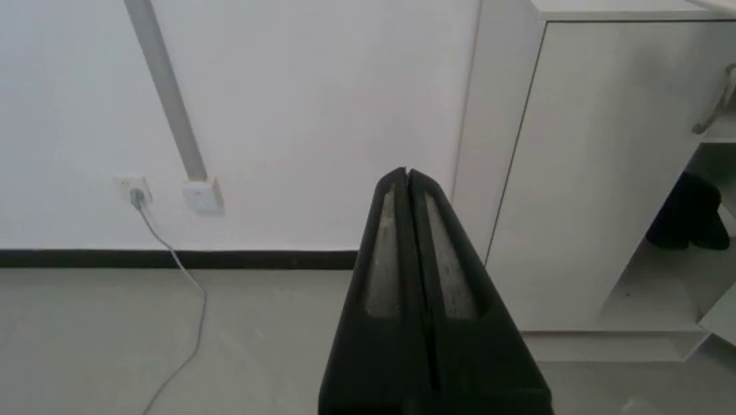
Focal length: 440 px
Prompt: Distance of point (547, 232) from the lens?
Response: The camera's distance to point (547, 232) comes out to 632 millimeters.

Prompt: Which is at a greater distance from the camera, point (684, 135) or point (220, 92)?
Response: In terms of distance to the camera, between point (684, 135) and point (220, 92) the larger belongs to point (220, 92).

Prompt: Is it point (91, 319) or point (518, 299) that's closer to the camera?
Response: Between point (91, 319) and point (518, 299), the one that comes first in depth is point (518, 299).

Prompt: Does point (643, 244) sit beyond the 2000 millimeters mark from the camera? Yes or no?
Response: no

Prompt: In this picture, how far from the camera is point (684, 71)?
Response: Seen from the camera, point (684, 71) lies at a depth of 462 millimeters.

Prompt: Distance between point (643, 244) and point (518, 299) please
Response: The estimated distance from point (518, 299) to point (643, 244) is 405 millimeters.

Prompt: Measure the straight-line distance from point (547, 232) to point (684, 71).
Response: distance from point (547, 232) to point (684, 71) is roughly 260 millimeters

